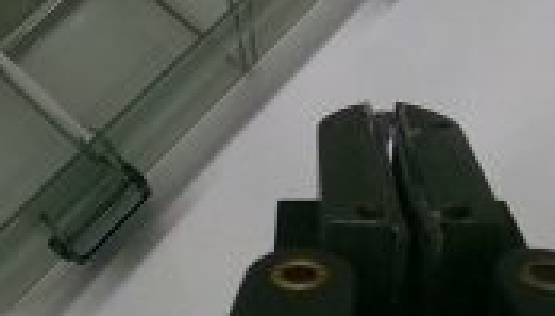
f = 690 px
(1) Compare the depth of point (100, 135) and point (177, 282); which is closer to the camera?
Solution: point (100, 135)
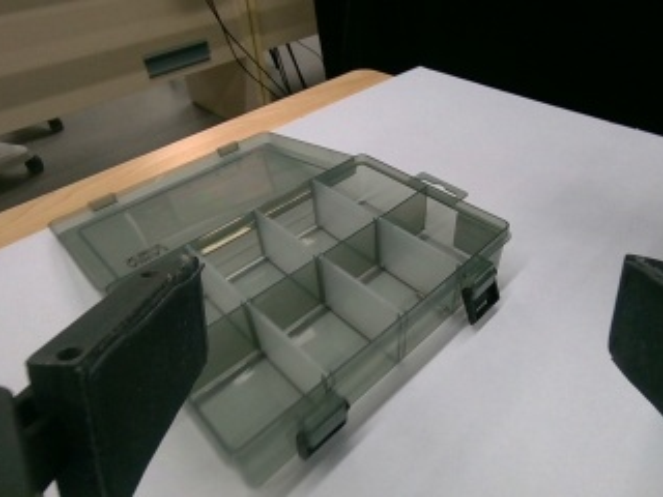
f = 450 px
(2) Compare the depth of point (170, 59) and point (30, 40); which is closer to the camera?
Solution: point (30, 40)
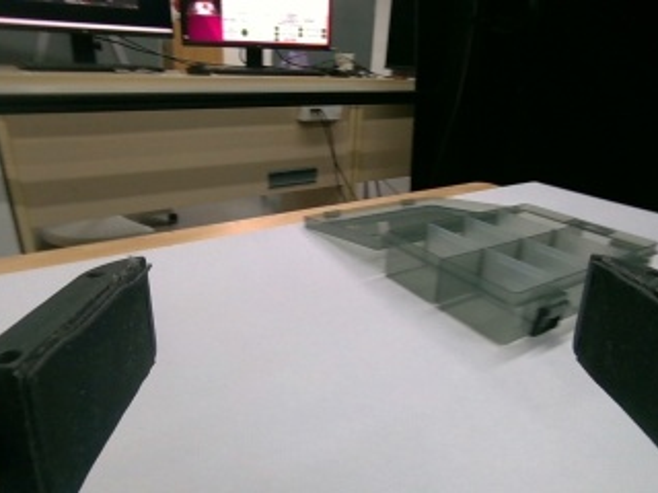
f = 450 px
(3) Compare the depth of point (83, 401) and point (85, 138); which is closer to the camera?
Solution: point (83, 401)
